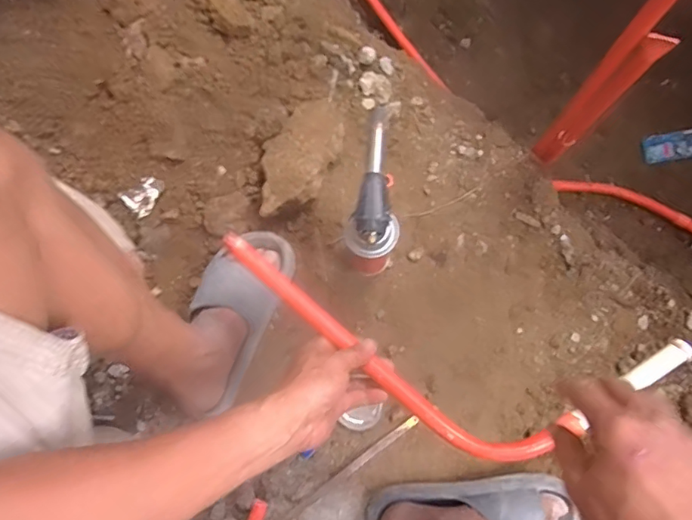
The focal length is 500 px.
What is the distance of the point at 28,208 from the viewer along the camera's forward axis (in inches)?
13.43

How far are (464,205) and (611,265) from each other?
260 millimetres

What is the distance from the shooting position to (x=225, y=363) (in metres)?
0.652

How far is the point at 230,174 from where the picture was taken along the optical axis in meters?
0.745

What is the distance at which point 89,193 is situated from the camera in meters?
0.685

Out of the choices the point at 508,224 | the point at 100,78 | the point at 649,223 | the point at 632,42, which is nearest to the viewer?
the point at 632,42

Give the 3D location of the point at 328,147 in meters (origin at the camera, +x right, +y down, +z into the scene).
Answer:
(-0.027, -0.171, 0.756)

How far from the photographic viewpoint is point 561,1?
105.7cm

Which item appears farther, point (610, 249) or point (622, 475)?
point (610, 249)

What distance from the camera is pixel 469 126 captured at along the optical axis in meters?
0.812

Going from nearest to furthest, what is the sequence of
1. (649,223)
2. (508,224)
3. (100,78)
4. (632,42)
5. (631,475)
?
1. (631,475)
2. (632,42)
3. (100,78)
4. (508,224)
5. (649,223)

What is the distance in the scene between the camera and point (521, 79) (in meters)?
1.083

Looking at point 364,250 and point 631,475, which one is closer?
point 631,475

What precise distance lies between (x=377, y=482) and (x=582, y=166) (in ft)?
2.487

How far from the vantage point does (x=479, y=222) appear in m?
0.791

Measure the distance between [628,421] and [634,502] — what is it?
0.050 m

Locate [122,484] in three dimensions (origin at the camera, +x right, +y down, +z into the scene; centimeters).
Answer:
(-14.5, 14.5, 32.2)

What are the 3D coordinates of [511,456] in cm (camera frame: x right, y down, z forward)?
(16.5, 19.5, 49.4)

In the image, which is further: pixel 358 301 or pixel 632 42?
pixel 358 301

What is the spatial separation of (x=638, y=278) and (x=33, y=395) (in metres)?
0.841

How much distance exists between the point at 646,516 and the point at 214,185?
642mm

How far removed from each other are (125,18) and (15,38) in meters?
0.152

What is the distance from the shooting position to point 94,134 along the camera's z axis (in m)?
0.678
